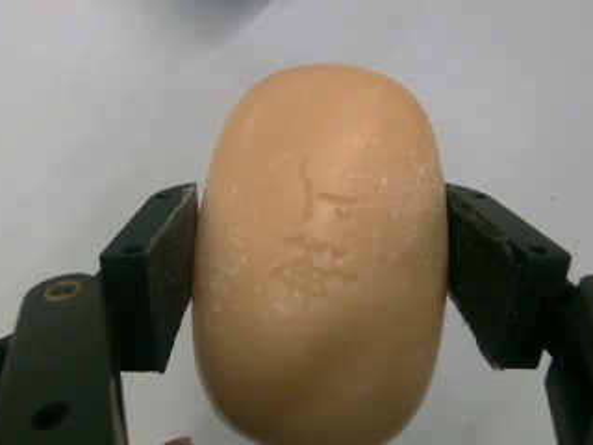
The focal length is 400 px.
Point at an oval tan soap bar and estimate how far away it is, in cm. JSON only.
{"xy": [319, 288], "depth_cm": 7.9}
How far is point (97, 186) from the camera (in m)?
0.19
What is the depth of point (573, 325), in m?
0.07
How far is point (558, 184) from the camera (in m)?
0.19
